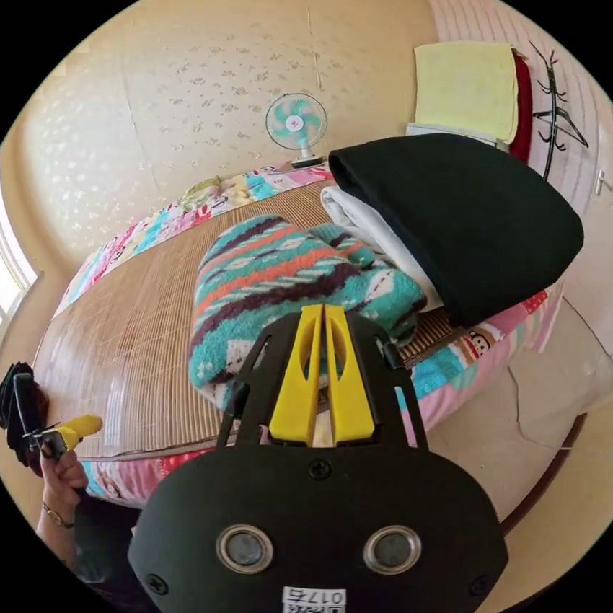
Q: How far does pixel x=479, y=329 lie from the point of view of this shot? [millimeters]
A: about 260 millimeters
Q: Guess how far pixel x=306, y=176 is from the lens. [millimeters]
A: about 941 millimeters
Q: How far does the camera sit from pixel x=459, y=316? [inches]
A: about 7.2 inches
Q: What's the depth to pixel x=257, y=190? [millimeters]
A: about 947 millimeters
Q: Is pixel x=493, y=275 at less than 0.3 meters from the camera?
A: yes
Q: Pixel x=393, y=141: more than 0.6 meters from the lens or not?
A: no
